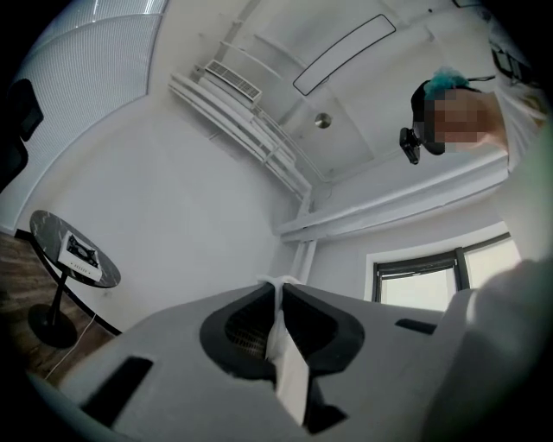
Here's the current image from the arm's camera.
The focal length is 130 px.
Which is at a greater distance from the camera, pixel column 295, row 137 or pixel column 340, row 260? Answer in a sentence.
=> It would be pixel column 295, row 137.
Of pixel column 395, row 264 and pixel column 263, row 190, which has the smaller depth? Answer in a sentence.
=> Pixel column 395, row 264 is the nearer one.
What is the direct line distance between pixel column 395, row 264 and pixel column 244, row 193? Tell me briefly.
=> Roughly 2.18 metres in a straight line.
